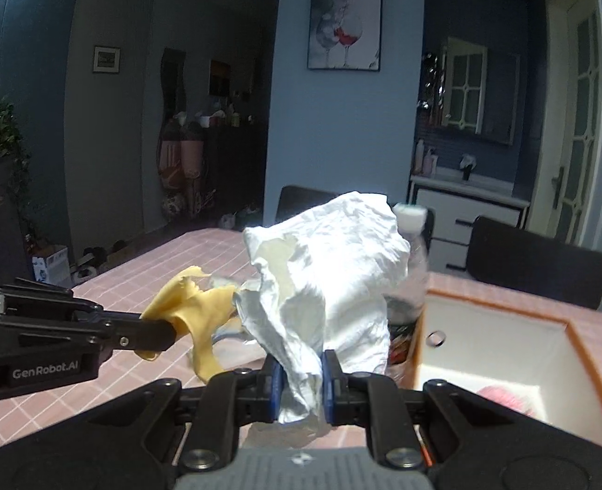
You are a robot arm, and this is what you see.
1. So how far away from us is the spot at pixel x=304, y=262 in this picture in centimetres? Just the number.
14.0
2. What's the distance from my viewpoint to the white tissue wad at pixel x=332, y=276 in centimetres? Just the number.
14.2
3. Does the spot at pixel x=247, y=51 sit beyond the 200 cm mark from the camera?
yes
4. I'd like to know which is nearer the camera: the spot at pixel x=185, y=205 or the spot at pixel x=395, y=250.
spot at pixel x=395, y=250
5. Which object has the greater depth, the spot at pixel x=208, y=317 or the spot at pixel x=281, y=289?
spot at pixel x=208, y=317
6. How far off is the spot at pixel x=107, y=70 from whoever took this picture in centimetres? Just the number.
203.9
